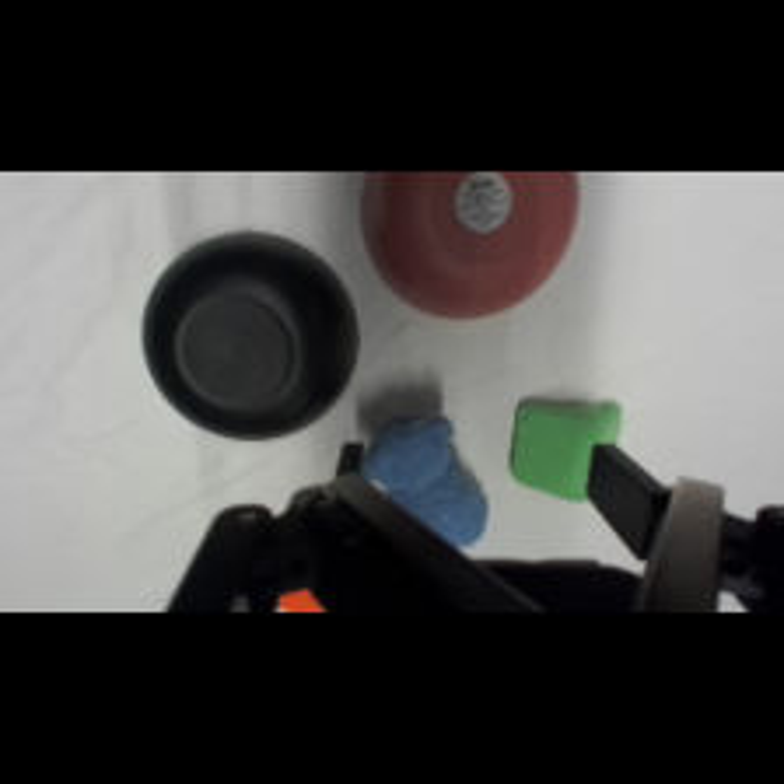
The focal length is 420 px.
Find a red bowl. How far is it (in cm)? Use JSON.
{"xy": [470, 236], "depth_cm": 33.3}
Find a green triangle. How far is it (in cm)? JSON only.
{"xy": [561, 446], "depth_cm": 36.6}
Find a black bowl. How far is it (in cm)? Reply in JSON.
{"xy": [250, 334], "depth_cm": 30.3}
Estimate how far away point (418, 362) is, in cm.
37.8
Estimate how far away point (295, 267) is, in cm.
32.0
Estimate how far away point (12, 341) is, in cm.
34.7
